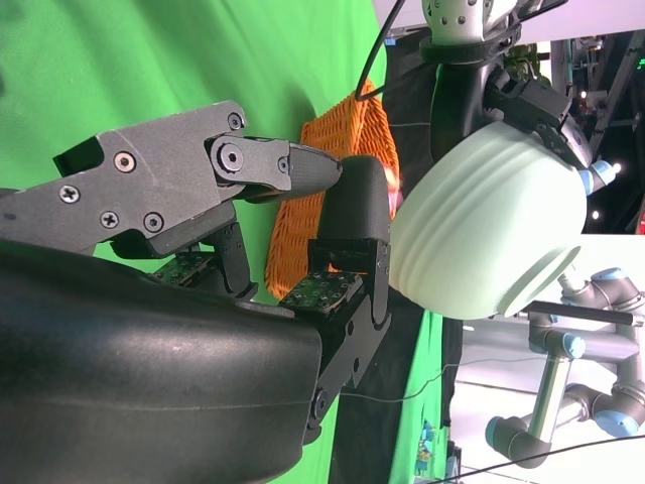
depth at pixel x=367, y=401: 828 mm
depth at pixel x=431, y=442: 915 mm
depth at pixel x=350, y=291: 139 mm
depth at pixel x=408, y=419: 813 mm
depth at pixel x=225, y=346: 78 mm
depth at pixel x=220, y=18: 324 mm
